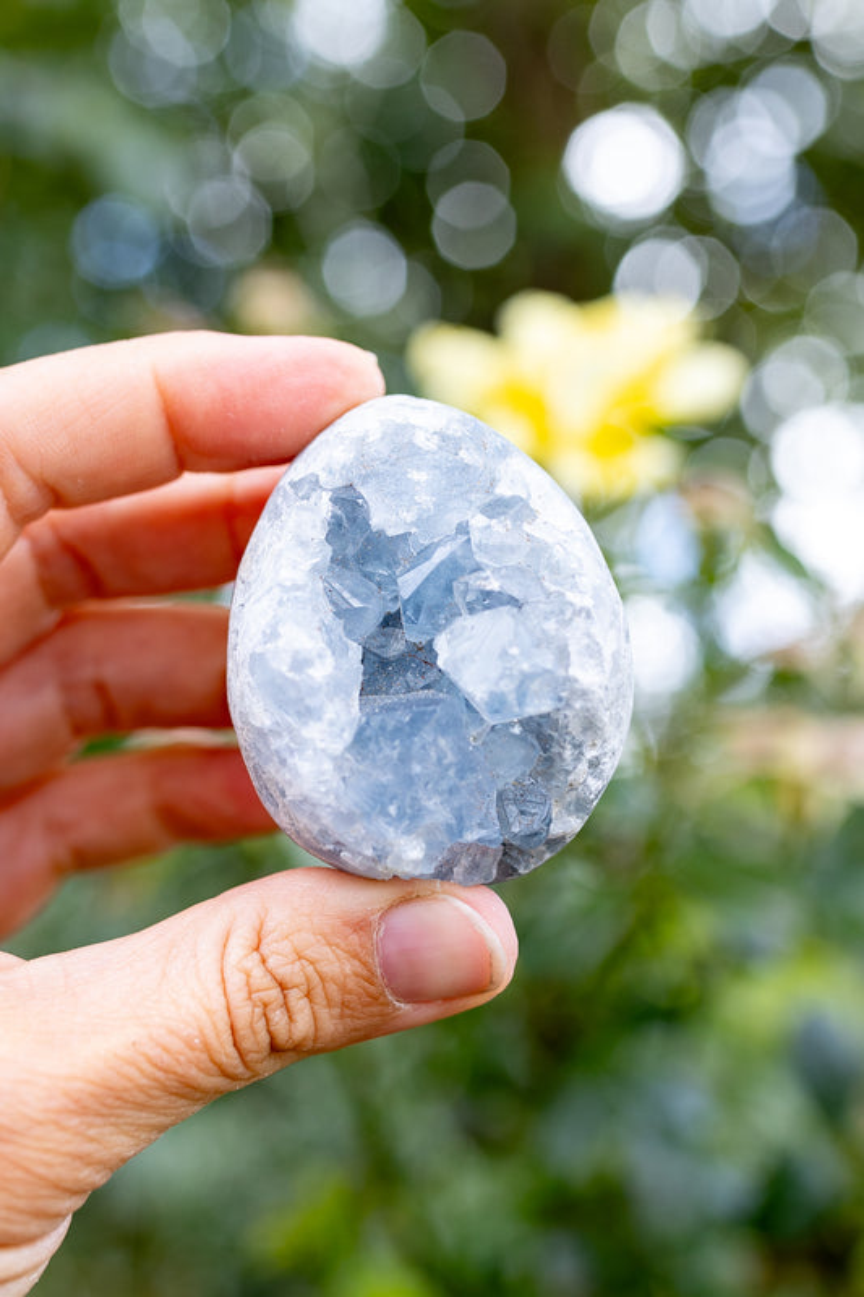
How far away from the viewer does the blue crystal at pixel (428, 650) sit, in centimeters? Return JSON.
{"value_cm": 18.3}

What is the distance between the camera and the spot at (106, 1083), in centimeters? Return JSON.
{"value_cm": 17.7}

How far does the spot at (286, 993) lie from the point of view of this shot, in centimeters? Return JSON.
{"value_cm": 18.2}

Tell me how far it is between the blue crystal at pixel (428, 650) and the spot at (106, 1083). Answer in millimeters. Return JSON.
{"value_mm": 64}

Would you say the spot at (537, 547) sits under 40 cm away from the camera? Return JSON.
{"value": true}

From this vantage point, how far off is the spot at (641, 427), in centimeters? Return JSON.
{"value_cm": 26.7}

